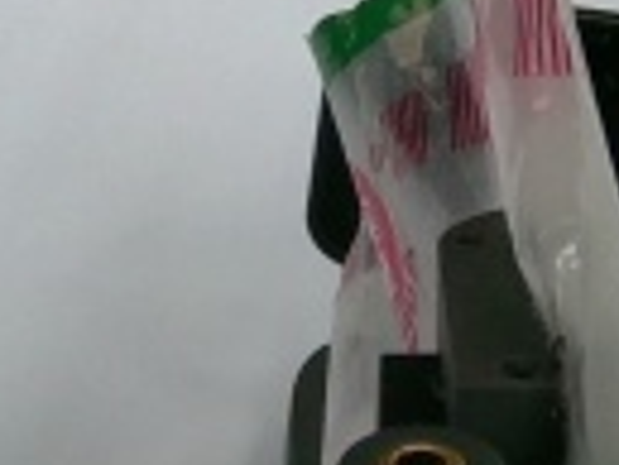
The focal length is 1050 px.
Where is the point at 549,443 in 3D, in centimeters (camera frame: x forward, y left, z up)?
(8.2, -1.9, -1.7)

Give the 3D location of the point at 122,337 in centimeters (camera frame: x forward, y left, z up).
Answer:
(33.2, 5.7, -3.3)

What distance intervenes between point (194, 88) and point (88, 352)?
11.1 centimetres

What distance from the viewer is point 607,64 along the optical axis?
20.4 cm

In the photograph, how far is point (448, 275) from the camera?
0.340ft

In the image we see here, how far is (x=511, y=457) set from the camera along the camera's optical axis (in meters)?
0.083

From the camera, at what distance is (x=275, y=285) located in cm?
34.7

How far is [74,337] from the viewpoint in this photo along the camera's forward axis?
0.331m

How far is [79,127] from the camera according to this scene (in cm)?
37.5

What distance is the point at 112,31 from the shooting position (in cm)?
40.0

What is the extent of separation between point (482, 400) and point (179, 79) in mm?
321

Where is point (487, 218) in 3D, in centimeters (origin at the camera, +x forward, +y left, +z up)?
(12.3, -2.1, 0.2)

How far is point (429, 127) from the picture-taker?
0.141m

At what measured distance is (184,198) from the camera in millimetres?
362
